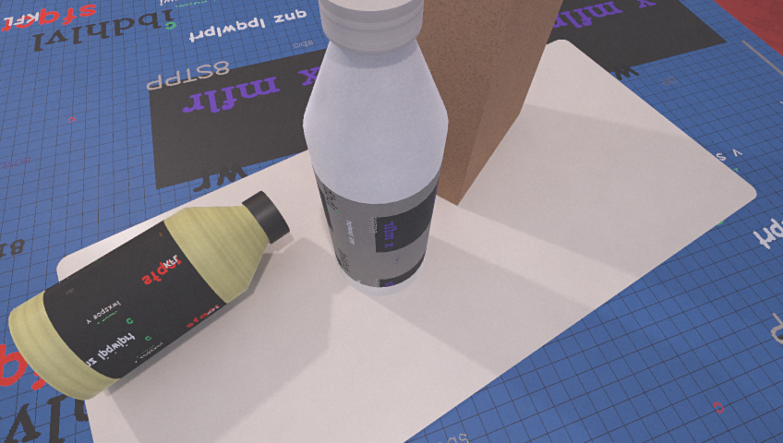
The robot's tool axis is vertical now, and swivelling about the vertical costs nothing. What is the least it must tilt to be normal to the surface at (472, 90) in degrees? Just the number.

90

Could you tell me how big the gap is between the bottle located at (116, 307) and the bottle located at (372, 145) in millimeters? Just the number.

26

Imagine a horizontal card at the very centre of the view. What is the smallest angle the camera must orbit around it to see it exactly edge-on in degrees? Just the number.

60

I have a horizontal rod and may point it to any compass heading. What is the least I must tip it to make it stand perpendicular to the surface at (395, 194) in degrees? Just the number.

0

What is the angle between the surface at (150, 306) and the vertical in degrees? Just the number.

44

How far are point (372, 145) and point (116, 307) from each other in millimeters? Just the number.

148

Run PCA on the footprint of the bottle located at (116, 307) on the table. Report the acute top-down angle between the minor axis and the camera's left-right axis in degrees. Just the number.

49

